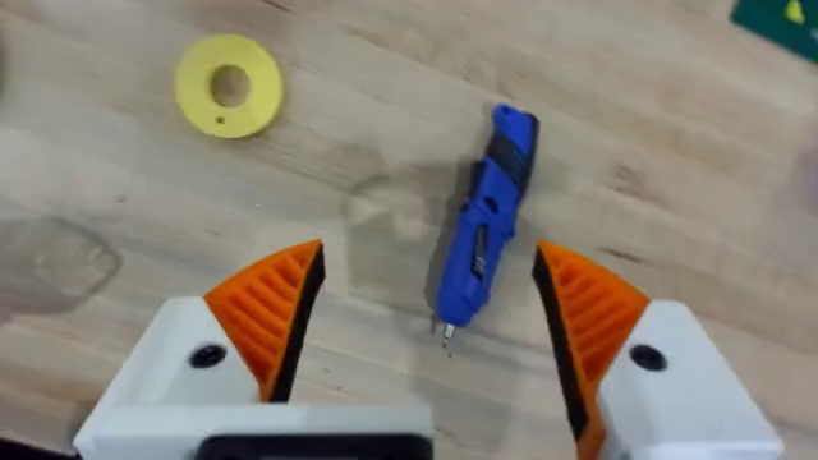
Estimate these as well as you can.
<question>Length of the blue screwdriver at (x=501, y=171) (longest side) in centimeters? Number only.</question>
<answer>19.6</answer>
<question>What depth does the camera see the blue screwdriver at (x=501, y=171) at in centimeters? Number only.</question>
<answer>40.6</answer>
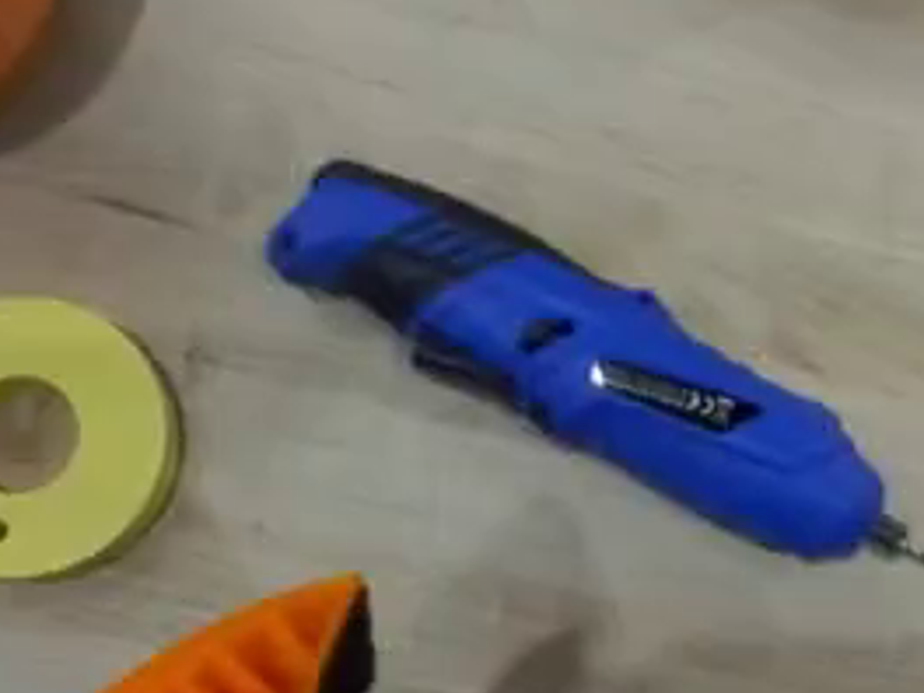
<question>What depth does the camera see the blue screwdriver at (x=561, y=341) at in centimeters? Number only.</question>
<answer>38.1</answer>
